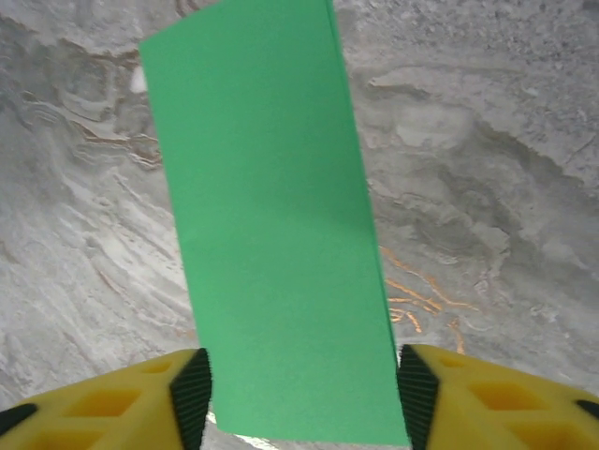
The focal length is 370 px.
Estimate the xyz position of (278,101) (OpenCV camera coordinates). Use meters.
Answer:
(-0.009, -0.050, 0.147)

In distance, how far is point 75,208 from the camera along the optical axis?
0.210m

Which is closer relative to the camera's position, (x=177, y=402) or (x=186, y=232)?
(x=177, y=402)

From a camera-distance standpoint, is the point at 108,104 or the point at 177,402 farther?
the point at 108,104

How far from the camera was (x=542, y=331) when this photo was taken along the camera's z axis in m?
0.120

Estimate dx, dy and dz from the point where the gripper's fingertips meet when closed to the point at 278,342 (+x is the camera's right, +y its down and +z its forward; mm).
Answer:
(-11, 17, 70)

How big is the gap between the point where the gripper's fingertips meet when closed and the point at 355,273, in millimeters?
57

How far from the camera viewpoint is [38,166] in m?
0.219

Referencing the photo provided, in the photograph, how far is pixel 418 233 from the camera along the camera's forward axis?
5.22 inches

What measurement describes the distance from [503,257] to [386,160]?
5.2cm

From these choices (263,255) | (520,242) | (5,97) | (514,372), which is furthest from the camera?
(5,97)

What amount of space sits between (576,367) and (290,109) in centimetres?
13.4

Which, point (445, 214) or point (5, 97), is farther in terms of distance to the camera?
point (5, 97)

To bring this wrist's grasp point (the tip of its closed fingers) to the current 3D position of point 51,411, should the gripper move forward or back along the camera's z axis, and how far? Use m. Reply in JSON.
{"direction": "back", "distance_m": 0.031}

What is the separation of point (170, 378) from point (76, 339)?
0.643 feet

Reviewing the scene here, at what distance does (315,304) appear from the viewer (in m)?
0.153

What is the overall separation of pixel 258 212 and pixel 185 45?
0.268ft

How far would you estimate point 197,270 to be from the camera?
0.581 ft

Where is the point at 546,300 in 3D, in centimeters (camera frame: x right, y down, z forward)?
(8.0, 2.5, 11.8)

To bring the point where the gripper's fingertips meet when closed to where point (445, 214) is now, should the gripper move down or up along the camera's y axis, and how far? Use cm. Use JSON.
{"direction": "up", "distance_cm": 3.9}

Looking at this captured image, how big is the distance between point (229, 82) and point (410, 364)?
5.08 inches

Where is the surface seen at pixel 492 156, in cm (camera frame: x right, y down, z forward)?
(6.3, -2.3, 11.9)

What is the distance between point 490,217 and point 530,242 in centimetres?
1.4

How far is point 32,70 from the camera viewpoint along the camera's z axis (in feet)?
0.686

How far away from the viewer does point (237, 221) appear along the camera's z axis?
163 millimetres

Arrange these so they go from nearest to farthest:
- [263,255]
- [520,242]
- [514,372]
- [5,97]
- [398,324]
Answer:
[514,372] → [520,242] → [398,324] → [263,255] → [5,97]

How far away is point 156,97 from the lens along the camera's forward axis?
17.3cm
